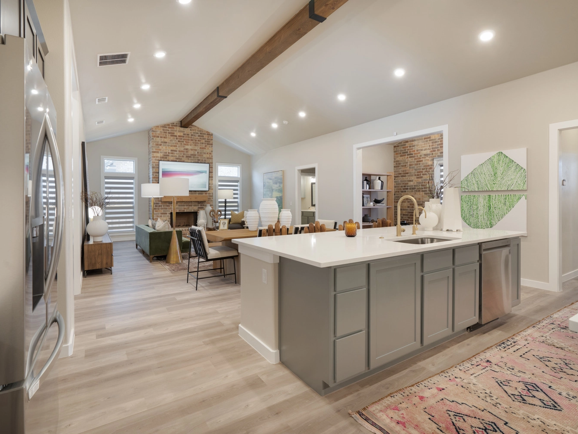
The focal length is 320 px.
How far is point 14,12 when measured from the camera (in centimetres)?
118

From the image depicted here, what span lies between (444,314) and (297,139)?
639cm

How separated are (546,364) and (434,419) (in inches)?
47.0

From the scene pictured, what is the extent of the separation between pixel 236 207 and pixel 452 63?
7.88m

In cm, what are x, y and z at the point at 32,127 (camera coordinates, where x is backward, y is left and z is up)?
(-87, 74, 26)

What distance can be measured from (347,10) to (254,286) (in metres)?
3.37

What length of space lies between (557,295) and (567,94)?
238 centimetres

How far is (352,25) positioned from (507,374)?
12.9 ft

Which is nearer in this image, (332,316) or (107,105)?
(332,316)

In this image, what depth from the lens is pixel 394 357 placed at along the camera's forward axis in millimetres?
2128

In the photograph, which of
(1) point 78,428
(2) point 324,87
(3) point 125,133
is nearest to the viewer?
(1) point 78,428

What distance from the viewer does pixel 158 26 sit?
3373mm

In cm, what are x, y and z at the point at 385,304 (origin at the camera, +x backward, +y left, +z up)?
(-206, -62, -57)

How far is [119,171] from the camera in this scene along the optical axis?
29.2ft

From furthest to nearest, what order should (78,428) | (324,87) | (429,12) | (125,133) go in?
(125,133) > (324,87) > (429,12) > (78,428)

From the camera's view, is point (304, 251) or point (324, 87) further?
point (324, 87)

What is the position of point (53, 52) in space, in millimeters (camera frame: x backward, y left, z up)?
(-2257, 1749, 1221)

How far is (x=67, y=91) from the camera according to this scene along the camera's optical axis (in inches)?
94.1

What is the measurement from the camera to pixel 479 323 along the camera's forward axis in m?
2.90

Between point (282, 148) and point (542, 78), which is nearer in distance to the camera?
point (542, 78)

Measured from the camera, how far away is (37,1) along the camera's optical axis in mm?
2203

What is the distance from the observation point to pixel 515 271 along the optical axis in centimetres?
319

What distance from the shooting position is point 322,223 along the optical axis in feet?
17.1
